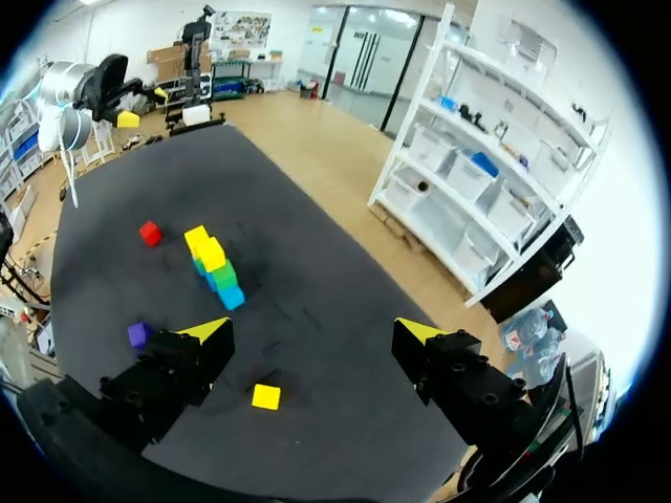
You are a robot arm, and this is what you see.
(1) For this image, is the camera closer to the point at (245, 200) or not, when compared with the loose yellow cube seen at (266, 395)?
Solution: no
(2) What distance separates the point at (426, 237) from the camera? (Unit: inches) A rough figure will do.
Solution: Its depth is about 54 in.
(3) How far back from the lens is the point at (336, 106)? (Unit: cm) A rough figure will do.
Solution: 330 cm from the camera.
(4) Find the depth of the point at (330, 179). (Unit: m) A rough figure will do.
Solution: Somewhere near 1.81 m.
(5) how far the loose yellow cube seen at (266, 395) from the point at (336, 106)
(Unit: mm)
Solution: approx 4030 mm
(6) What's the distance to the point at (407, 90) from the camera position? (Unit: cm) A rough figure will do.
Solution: Depth: 232 cm.
